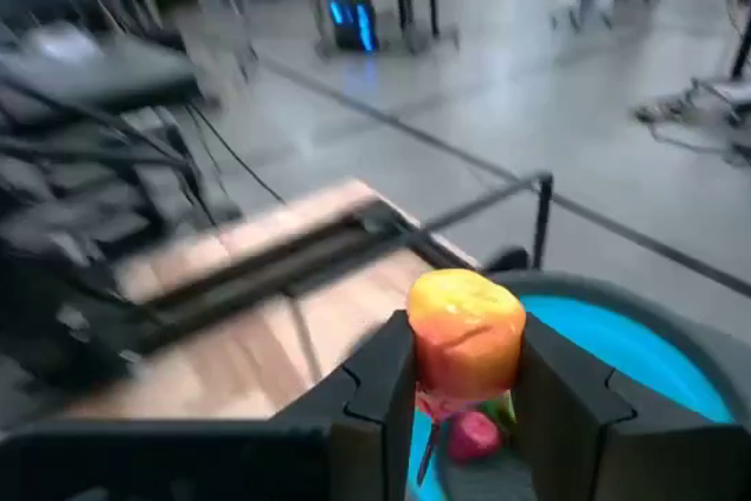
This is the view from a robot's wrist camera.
What does the orange fruit near (465, 331) measure across? Reply in plain English.
Answer: The width across the orange fruit near (465, 331) works out to 0.9in.
Let me know the depth of the orange fruit near (465, 331). Reply in plain English.
Answer: The z-distance from the camera to the orange fruit near (465, 331) is 3.6in.
